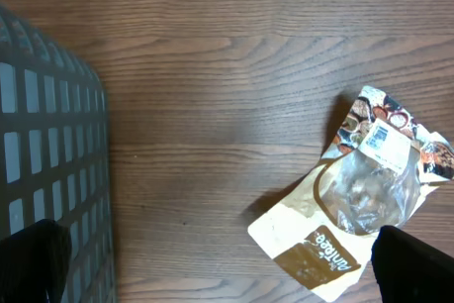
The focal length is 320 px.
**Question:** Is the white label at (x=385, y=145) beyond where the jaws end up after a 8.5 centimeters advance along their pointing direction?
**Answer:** Yes

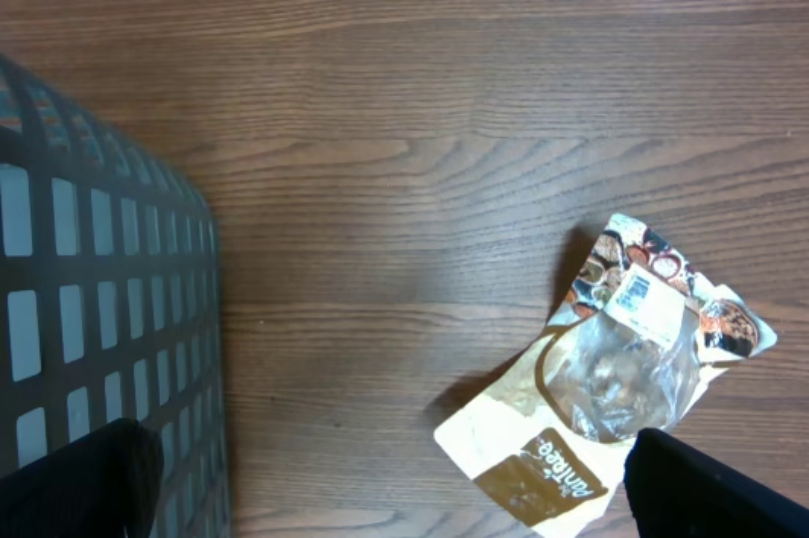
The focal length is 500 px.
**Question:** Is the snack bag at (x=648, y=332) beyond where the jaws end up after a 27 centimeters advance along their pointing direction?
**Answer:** No

